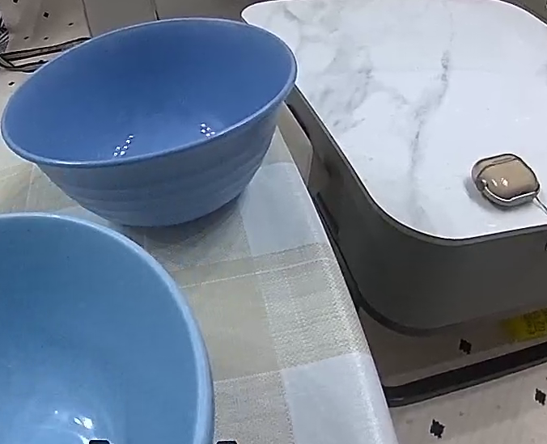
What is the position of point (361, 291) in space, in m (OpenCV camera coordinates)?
(0.107, 0.080, 0.592)

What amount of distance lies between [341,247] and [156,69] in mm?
348

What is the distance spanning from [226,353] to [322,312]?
5.9cm

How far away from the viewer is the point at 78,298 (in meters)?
0.185

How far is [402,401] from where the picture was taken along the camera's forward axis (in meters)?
0.727

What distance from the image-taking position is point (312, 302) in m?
0.281

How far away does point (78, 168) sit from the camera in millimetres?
233

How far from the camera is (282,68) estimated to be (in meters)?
0.308

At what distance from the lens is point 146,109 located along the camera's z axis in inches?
14.52

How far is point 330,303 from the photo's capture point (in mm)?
281

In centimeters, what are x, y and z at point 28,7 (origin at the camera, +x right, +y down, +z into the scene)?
(-103.3, -105.2, 194.8)

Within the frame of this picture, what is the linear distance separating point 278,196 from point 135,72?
0.483ft

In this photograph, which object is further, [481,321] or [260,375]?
[481,321]

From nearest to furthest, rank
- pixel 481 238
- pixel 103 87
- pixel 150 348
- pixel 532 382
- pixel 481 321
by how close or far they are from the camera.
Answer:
1. pixel 150 348
2. pixel 103 87
3. pixel 481 238
4. pixel 481 321
5. pixel 532 382

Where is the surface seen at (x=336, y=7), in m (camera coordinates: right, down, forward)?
(0.134, -0.406, 0.875)

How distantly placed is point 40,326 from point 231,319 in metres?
0.114

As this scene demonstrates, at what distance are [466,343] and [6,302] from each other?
773mm

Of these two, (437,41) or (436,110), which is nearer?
(436,110)

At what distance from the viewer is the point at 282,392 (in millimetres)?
242

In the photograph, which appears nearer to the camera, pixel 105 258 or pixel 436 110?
pixel 105 258

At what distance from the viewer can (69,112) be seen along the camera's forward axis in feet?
1.096

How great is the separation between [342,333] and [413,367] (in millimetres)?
560

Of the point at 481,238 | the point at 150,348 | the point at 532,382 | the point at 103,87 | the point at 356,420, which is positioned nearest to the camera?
the point at 150,348
